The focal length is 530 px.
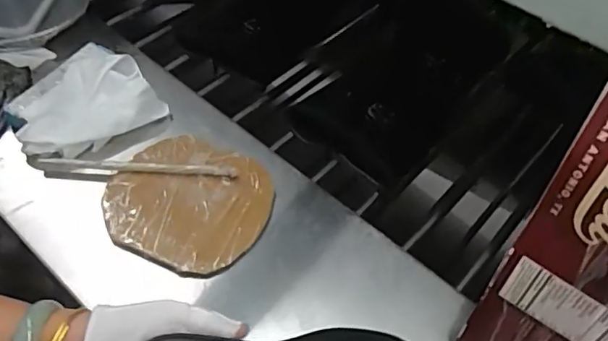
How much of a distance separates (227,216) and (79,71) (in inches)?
9.79

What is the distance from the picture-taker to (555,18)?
314 millimetres

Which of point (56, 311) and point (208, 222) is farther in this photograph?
point (208, 222)

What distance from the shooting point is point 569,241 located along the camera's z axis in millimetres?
330

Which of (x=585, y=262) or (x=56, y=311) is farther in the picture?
(x=56, y=311)

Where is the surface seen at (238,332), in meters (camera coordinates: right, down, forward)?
(-0.048, 0.119, 0.390)

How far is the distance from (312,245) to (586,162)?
27.4 centimetres

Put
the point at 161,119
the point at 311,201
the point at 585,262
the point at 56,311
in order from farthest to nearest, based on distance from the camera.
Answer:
1. the point at 161,119
2. the point at 311,201
3. the point at 56,311
4. the point at 585,262

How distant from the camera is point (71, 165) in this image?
53.8cm

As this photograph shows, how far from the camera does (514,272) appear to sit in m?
0.366

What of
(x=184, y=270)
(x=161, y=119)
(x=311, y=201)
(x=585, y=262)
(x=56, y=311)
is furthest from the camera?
(x=161, y=119)

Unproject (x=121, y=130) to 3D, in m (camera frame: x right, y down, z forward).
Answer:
(-0.190, -0.042, 0.556)

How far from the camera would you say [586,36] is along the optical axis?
0.301 metres

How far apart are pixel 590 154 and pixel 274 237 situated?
29.4 cm

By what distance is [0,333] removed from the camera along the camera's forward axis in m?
0.367

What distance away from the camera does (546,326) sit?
0.373m

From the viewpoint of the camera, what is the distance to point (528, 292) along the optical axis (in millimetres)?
367

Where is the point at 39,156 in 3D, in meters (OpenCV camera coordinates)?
(-0.267, -0.014, 0.539)

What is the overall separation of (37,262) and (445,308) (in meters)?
0.374

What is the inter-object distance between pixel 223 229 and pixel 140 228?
0.077 m

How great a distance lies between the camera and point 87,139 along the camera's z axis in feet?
1.785
